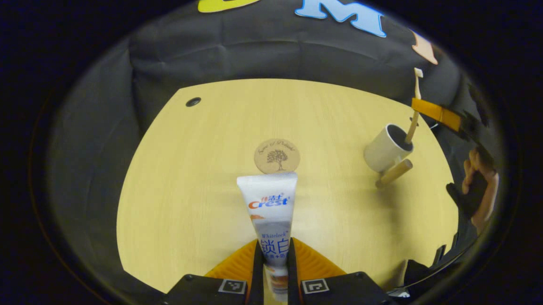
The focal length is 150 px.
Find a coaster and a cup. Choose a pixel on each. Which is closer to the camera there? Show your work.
Coaster: at (276, 154), depth ≈ 33.0 cm
Cup: at (387, 149), depth ≈ 24.3 cm
Comparison: 24.3 < 33.0
Closer: cup
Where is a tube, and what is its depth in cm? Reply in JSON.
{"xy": [267, 189], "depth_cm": 9.3}
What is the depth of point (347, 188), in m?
0.29
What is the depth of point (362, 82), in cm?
58.2
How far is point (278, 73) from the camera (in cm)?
63.6
